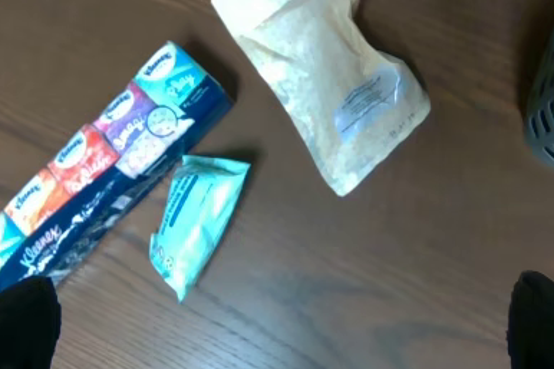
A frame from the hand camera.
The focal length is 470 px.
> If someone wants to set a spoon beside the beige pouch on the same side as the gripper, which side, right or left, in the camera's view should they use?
left
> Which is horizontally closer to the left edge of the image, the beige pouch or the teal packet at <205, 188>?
the teal packet
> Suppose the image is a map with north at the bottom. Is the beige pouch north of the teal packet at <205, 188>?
no
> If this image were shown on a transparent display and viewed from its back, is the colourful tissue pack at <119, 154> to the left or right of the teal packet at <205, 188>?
right
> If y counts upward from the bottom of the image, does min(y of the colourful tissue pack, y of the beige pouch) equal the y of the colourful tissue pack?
yes
